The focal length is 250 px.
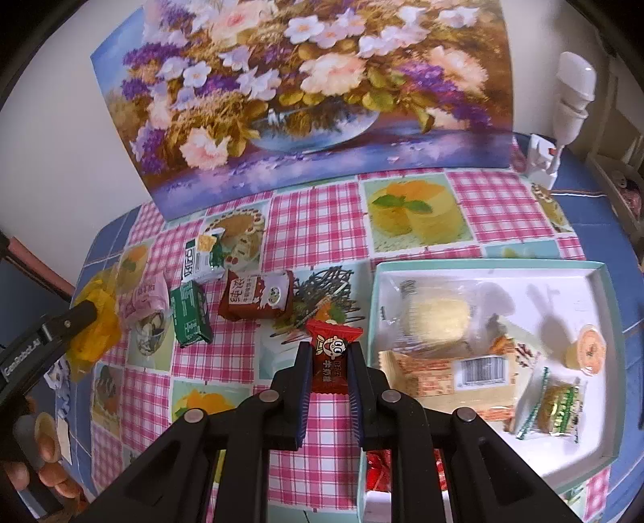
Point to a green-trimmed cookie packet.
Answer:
[558,404]

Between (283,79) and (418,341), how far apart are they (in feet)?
1.05

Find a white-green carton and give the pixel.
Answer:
(201,258)

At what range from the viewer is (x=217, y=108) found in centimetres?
24.8

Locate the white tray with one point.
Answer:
(608, 306)

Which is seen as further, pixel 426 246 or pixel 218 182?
pixel 218 182

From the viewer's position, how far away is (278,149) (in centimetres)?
29.9

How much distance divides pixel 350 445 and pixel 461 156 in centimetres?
37.3

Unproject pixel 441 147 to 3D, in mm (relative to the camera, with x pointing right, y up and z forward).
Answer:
(156, 185, 271)

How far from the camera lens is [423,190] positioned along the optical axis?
0.28m

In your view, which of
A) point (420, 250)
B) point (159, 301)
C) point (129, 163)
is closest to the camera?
point (420, 250)

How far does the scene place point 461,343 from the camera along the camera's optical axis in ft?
0.56

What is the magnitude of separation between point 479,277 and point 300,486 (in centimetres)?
26.7

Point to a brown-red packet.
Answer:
(258,300)

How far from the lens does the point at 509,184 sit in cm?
25.9

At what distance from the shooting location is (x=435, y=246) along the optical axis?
24.7cm

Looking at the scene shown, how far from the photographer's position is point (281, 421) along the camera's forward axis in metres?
0.07

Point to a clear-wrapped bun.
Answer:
[437, 318]

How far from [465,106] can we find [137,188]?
68.3cm

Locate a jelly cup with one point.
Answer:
(590, 350)

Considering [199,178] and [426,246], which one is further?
[199,178]

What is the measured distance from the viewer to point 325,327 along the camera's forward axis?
12.6 cm

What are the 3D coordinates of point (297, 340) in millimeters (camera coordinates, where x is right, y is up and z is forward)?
(-28, -56, 240)
